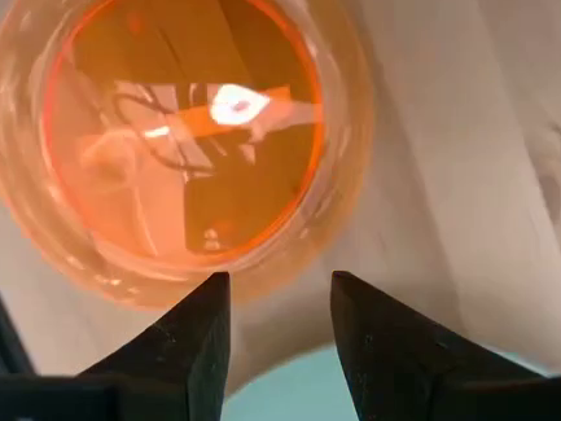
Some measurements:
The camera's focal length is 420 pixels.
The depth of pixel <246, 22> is 0.17 meters.
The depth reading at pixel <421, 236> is 0.18 meters.
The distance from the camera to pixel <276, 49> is 0.17 meters.
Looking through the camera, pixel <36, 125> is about 0.17 meters away.
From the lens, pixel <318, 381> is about 0.18 meters away.
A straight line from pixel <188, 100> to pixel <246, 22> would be 0.04 meters long.
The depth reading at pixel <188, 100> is 0.17 meters.
